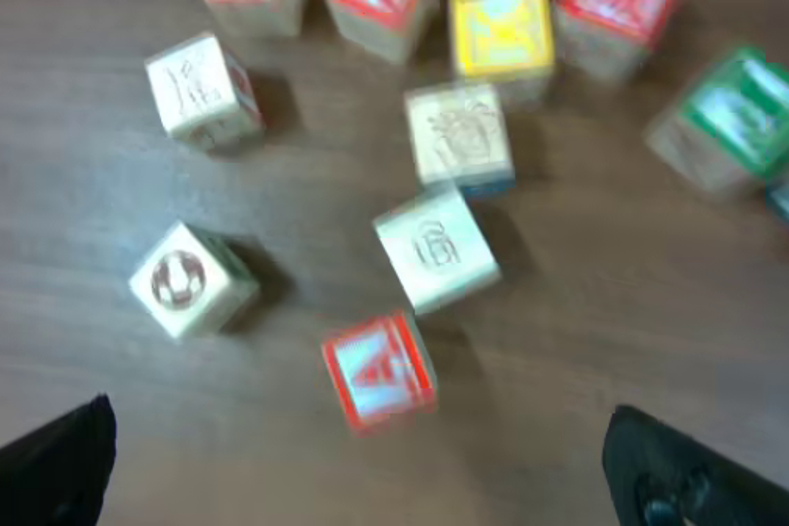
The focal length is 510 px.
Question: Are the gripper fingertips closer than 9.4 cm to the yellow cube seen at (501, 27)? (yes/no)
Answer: No.

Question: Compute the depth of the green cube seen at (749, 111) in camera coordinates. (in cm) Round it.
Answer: 16

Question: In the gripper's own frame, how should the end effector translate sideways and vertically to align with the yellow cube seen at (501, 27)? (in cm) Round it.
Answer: 5 right and 7 up

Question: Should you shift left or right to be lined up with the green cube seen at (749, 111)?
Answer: right

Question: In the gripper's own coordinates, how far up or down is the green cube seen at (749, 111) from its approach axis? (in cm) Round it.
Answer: 4 up

